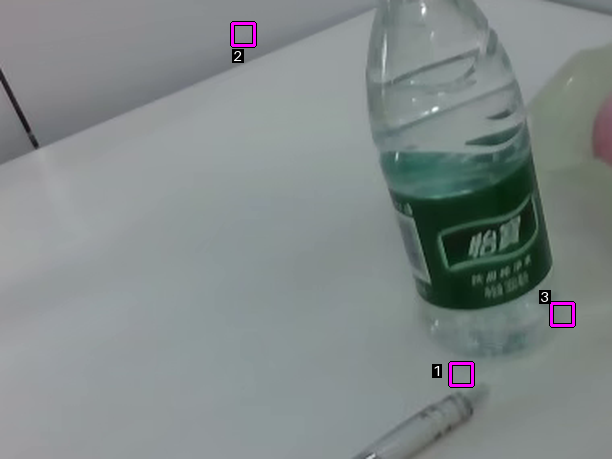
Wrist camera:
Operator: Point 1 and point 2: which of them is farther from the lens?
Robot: point 2
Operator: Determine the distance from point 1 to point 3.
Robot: 2.2 in
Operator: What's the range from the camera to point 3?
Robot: 16.5 in
